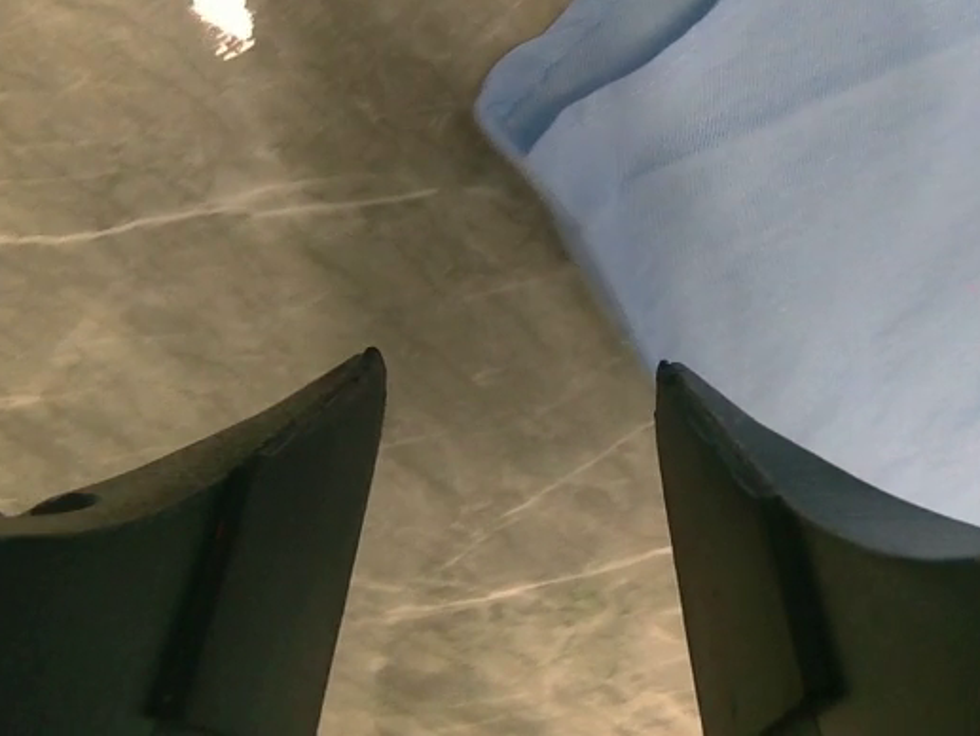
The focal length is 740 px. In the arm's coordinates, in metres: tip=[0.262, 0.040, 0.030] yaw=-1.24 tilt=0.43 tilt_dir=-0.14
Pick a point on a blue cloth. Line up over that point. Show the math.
Blue cloth: pixel (834, 139)
Where the gripper would land: (501, 316)
Error right in the picture ≈ 0.074 m
Error up in the picture ≈ 0.039 m
Picture right, in the arm's axes = (cos(yaw), sin(yaw)) = (cos(-1.24), sin(-1.24)) = (0.325, -0.946)
Picture up, in the arm's axes = (-sin(yaw), cos(yaw)) = (0.946, 0.325)
Move = error right × picture right + error up × picture up = 0.074 × (0.325, -0.946) + 0.039 × (0.946, 0.325) = (0.061, -0.057) m
Goal = tip + move = (0.262, 0.040) + (0.061, -0.057) = (0.323, -0.017) m
Distance to move = √(0.061² + (-0.057)²) = 0.083 m
Already lined up (within 0.02 m)? 0.083 ≥ 0.02, so no
